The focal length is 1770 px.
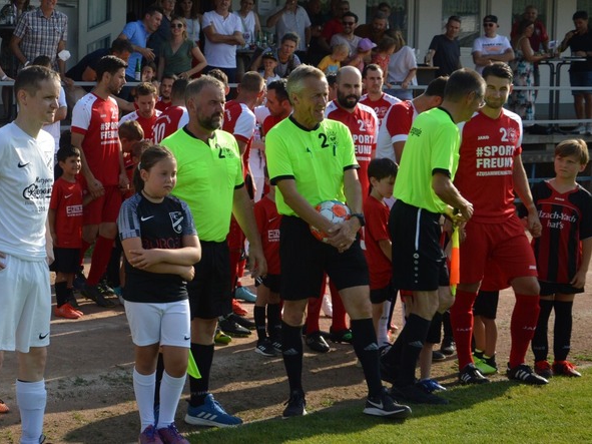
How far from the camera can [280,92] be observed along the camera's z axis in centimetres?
1486

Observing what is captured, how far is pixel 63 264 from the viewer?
15691 millimetres

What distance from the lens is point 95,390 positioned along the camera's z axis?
11973 millimetres

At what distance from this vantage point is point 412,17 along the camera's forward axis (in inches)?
1373

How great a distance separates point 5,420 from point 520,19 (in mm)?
27396

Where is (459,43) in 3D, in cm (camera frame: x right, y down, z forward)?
(315, -344, 3406)

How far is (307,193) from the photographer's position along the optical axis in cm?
1119

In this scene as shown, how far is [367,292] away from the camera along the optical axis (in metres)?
11.1

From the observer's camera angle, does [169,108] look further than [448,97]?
Yes

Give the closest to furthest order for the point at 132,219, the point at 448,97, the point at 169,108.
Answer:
1. the point at 132,219
2. the point at 448,97
3. the point at 169,108

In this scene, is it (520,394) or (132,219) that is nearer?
(132,219)

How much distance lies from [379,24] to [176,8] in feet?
13.6

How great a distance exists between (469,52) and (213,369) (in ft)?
77.2

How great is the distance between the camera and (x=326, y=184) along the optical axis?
11.2 metres

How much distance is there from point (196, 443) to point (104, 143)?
6.69m

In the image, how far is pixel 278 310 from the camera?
558 inches

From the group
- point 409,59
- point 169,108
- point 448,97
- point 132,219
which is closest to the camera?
point 132,219

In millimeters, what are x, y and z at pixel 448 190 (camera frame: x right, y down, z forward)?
(982, -200, 11387)

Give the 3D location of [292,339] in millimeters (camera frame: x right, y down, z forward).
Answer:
(-19, 752, 11336)

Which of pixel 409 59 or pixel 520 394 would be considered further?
pixel 409 59

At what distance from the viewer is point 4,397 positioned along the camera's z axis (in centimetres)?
1151

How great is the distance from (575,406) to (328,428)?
1.93m

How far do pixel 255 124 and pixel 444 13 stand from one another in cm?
1970
